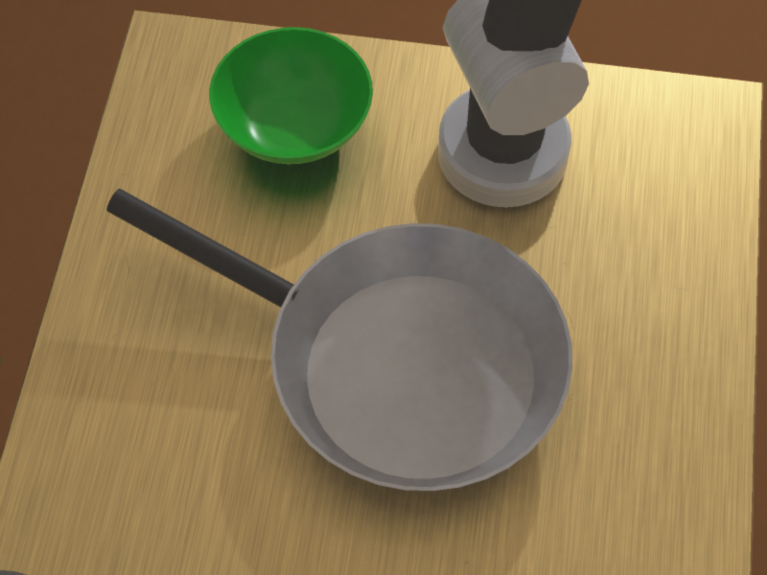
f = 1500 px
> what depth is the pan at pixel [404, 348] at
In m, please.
1.24 m
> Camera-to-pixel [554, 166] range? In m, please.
1.29 m
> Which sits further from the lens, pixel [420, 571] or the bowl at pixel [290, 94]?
the bowl at pixel [290, 94]
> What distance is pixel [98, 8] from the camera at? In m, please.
2.59 m
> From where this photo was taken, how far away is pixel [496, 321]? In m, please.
1.25 m
